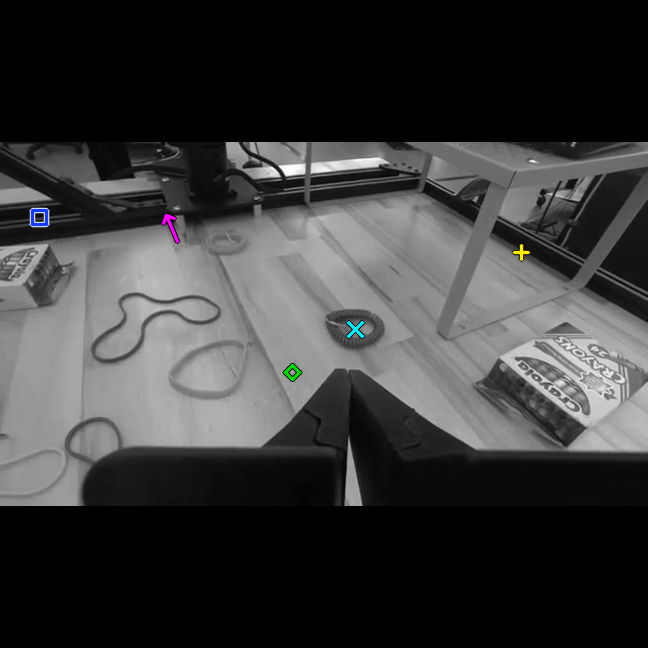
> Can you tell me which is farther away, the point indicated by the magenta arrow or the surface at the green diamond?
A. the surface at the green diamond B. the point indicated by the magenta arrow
B
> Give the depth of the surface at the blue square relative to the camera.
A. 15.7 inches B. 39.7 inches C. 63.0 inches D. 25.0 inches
A
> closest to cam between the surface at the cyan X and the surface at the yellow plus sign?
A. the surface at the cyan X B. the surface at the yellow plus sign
A
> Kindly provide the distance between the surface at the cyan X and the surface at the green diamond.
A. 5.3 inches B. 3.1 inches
B
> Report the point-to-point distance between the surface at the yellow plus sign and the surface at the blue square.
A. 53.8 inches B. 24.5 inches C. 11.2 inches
B
